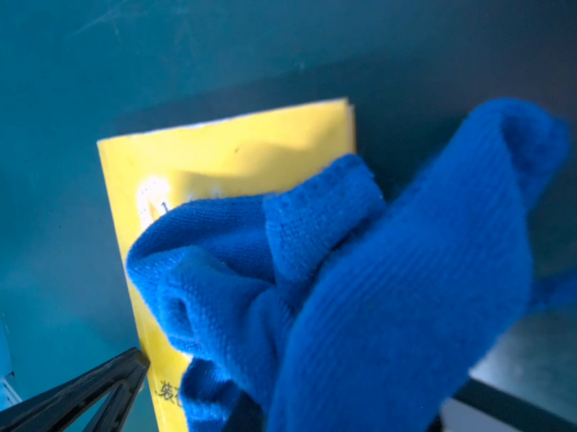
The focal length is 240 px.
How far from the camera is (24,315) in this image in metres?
0.275

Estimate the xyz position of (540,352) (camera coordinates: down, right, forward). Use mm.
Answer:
(40, 80, 81)

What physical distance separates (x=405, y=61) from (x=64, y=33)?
19.5cm

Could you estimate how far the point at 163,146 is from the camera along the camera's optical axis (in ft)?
0.359

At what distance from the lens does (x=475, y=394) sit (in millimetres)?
90

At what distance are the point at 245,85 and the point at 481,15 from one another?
0.254 feet

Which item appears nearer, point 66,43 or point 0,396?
point 66,43

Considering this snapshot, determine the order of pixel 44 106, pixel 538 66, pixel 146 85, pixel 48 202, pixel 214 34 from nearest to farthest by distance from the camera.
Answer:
pixel 538 66
pixel 214 34
pixel 146 85
pixel 44 106
pixel 48 202

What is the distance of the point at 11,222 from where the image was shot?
0.233 m

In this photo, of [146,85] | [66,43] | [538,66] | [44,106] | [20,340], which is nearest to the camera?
[538,66]

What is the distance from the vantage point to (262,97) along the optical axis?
3.80 inches

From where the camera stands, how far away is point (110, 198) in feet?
0.449

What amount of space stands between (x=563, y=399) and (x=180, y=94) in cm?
17.9

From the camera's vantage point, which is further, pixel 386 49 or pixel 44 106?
pixel 44 106

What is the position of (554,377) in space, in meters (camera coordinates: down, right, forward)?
(0.048, 0.084, 0.081)

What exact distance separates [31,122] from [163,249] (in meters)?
0.191

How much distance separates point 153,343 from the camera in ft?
0.495

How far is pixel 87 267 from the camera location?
182mm

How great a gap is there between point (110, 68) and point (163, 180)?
75 millimetres

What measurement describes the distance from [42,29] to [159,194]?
14.7cm

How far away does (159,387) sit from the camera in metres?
0.158

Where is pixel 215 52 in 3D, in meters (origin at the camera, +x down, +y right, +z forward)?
(-0.065, -0.031, 0.101)

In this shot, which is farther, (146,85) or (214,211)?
(146,85)
